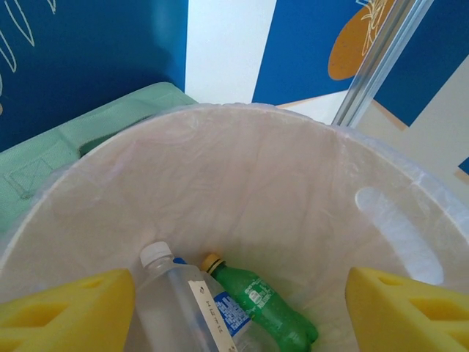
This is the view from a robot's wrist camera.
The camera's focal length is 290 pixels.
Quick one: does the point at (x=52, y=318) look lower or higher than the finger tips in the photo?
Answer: lower
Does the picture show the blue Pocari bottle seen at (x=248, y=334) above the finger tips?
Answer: no
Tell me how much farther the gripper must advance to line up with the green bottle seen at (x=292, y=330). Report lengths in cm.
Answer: around 14.6 cm
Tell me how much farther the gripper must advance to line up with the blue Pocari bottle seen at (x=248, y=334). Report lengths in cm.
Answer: around 12.2 cm
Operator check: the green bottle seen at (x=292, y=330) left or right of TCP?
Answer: right
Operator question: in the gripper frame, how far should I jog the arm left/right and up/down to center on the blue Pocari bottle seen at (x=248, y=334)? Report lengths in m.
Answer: right: 0.011 m, then down: 0.197 m
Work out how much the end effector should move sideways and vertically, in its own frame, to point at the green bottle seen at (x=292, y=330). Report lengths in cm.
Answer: right: 6.2 cm, then down: 22.4 cm
